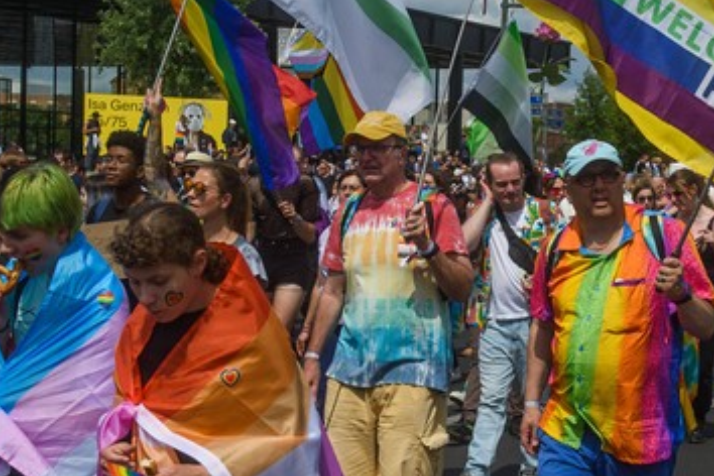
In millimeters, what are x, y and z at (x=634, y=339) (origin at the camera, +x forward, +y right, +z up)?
(4533, 895, -329)

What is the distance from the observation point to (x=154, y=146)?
713 cm

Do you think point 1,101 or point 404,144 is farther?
point 1,101

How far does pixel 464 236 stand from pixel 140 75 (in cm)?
1812

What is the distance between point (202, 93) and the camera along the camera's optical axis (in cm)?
2806

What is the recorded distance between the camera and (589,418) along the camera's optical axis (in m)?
4.54

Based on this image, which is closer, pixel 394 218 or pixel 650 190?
pixel 394 218

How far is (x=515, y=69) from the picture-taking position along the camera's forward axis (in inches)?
301

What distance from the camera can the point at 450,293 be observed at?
5526 mm

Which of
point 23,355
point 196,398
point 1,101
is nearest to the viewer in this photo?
point 196,398

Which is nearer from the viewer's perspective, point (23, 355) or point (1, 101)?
point (23, 355)

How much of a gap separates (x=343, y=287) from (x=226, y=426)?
234 centimetres

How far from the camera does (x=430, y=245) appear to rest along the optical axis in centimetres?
539

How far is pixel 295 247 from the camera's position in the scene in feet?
26.8

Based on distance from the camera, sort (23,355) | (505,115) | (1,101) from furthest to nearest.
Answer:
1. (1,101)
2. (505,115)
3. (23,355)

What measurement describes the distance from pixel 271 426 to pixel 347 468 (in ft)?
7.02

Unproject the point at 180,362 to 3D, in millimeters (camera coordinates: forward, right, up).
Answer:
(3433, -417, -296)

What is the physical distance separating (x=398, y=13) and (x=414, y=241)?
212 centimetres

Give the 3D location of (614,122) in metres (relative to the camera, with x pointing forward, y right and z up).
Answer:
(42.62, 7.77, 3.52)

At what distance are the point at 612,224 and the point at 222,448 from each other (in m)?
1.80

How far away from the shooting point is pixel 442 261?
17.9 ft

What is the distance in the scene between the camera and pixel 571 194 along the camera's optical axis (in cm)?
465

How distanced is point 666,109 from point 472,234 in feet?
4.45
